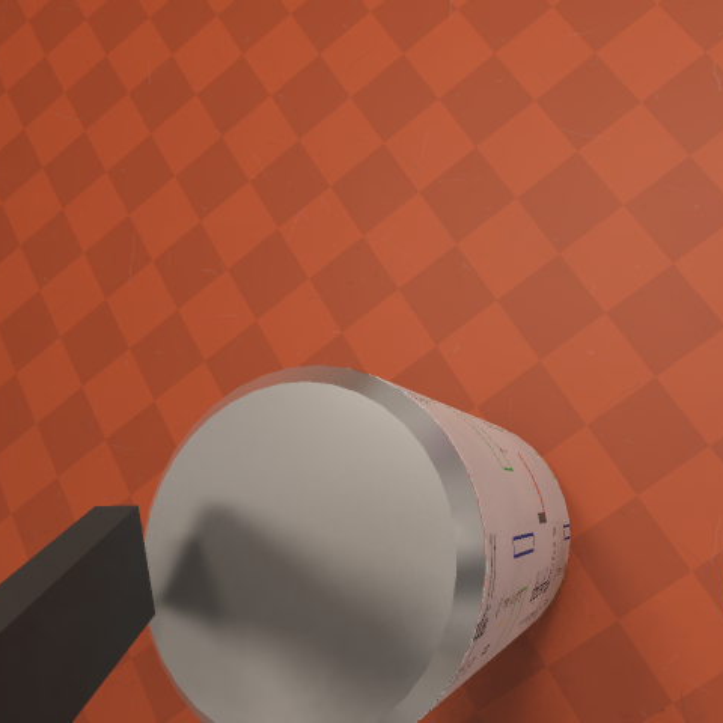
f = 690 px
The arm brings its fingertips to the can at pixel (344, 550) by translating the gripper 16 mm left, 1 mm up and 2 mm back.
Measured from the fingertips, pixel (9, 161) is 321 mm away.
